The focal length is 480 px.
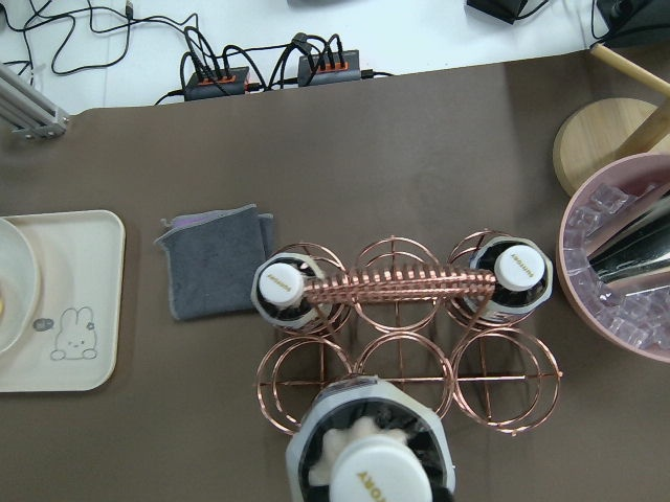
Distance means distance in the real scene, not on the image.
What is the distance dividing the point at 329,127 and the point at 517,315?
0.346 m

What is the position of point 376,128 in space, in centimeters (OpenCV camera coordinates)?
(5.0, -15.1, 60.3)

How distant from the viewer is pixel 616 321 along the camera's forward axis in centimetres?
45.5

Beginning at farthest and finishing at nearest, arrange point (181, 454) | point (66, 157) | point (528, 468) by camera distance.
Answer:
point (66, 157) → point (181, 454) → point (528, 468)

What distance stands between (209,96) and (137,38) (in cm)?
22.8

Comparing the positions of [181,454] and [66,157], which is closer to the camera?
[181,454]

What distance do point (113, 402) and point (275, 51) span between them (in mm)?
547

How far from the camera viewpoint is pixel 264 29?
30.59 inches

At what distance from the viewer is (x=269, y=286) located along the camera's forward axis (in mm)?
348

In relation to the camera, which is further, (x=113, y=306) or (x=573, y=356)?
(x=113, y=306)

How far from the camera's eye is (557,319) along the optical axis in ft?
1.713

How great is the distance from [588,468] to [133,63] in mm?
847

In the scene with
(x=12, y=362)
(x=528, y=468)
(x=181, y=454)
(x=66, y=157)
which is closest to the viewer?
(x=528, y=468)

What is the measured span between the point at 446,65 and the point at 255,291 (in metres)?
0.510

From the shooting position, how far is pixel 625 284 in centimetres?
45.3

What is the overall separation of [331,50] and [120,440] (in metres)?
0.569

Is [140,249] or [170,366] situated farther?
[140,249]

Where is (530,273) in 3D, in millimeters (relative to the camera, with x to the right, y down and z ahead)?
(132, 16, 330)

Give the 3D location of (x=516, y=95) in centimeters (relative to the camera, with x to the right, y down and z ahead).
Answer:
(22.0, -18.8, 59.0)

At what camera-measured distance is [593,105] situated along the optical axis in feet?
1.846

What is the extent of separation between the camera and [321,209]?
0.587m

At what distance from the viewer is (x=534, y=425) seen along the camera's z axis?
1.600 ft

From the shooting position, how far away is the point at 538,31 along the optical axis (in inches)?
28.24
